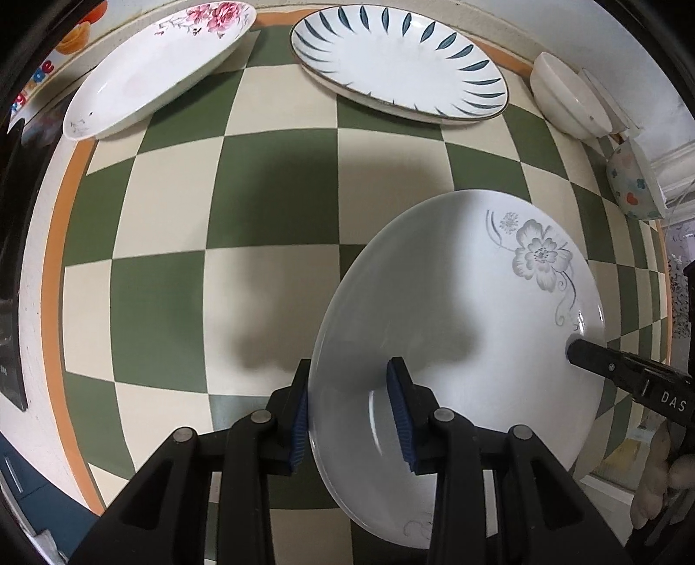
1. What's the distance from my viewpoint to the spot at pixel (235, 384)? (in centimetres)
12.7 centimeters
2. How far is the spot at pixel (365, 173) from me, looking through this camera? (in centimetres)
14.5 centimeters
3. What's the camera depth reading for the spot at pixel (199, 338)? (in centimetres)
12.8 centimeters
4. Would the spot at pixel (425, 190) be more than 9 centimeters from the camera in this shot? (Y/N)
Y
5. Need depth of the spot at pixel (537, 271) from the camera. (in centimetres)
13.9 centimeters
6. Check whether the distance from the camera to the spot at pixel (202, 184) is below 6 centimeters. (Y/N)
N
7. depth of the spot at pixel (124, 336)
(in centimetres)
12.1 centimeters
